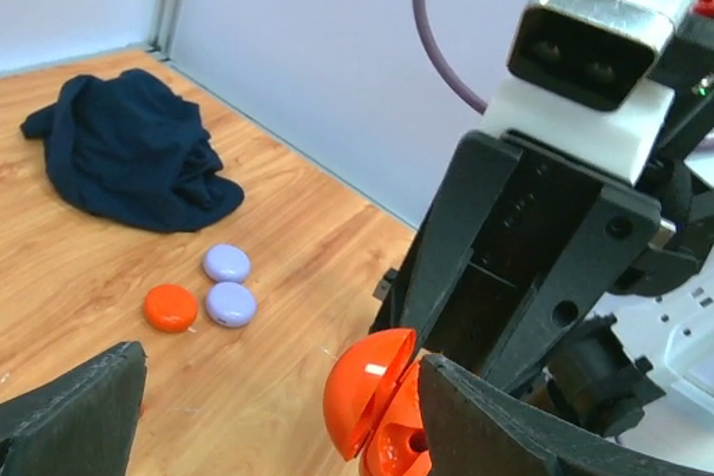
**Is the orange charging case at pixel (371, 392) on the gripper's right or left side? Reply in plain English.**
From what I can see, right.

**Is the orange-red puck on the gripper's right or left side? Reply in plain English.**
From what I can see, left.

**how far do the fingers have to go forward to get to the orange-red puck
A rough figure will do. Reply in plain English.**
Roughly 22 cm.

